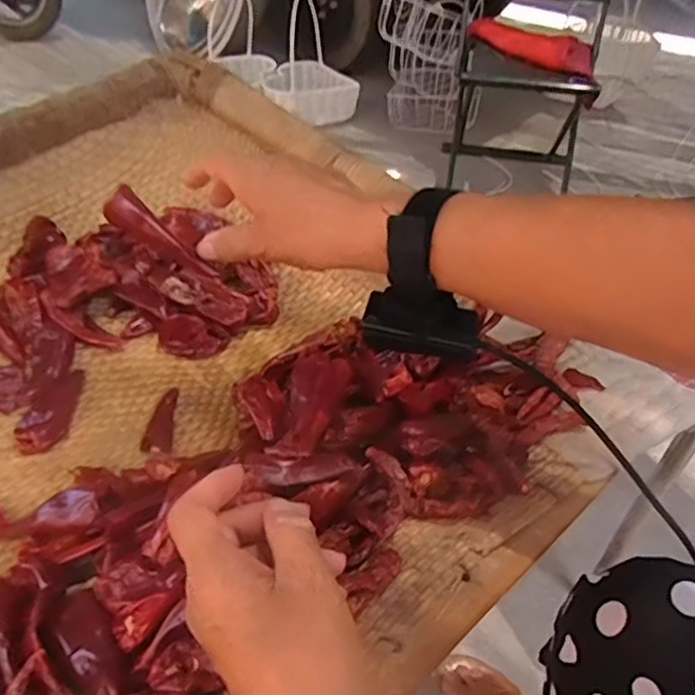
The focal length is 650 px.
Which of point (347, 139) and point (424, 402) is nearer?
point (424, 402)

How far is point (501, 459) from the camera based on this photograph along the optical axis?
41.6cm

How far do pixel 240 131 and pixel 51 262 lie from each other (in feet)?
0.75

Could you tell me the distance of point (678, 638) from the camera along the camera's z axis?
36.7cm

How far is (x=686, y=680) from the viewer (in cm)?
35.8

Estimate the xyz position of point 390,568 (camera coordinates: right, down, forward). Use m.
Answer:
(0.024, 0.126, 0.358)

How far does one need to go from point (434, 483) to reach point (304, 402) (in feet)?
0.33

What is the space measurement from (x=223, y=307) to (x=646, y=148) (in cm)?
182.6

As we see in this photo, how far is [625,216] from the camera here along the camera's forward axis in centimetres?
30.8

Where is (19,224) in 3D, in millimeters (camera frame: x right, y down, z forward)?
(-317, -117, 634)

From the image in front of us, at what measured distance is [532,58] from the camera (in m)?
1.65

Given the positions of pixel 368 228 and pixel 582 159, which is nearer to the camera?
pixel 368 228

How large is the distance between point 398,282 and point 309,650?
0.21 metres

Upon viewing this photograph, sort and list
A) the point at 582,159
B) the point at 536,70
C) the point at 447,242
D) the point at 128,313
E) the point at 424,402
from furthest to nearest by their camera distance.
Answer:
1. the point at 582,159
2. the point at 536,70
3. the point at 128,313
4. the point at 424,402
5. the point at 447,242

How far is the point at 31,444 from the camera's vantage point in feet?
1.51

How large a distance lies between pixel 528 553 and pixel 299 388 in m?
0.18

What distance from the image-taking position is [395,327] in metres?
0.39

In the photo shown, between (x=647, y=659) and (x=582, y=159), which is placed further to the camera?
(x=582, y=159)

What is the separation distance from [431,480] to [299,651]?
0.18 m

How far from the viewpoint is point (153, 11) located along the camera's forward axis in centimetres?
241.9

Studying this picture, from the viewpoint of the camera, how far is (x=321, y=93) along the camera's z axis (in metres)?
1.98

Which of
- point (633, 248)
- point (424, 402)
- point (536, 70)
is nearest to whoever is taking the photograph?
point (633, 248)

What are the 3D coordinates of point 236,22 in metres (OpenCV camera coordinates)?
(-0.332, -0.967, 2.024)
